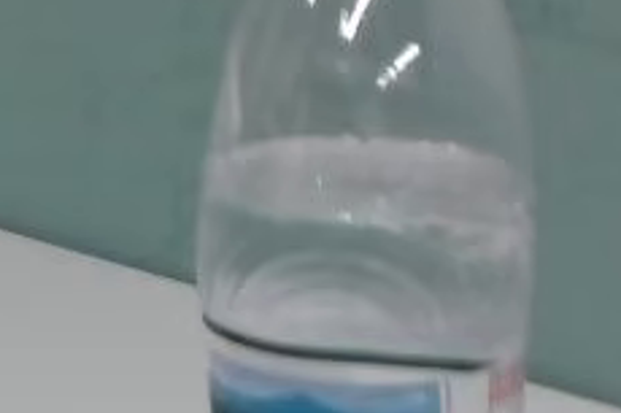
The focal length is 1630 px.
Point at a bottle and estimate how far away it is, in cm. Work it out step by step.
Pixel: (363, 201)
Endpoints: (198, 283), (530, 283)
Size in pixels = 530 - 198 = 332 px
Real size ~ 6.1 cm
Distance = focal length * real size / size in pixels = 1630 * 6.1 / 332 = 29.9 cm
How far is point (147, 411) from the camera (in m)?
0.623
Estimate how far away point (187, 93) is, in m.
0.754
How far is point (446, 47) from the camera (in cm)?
29.0
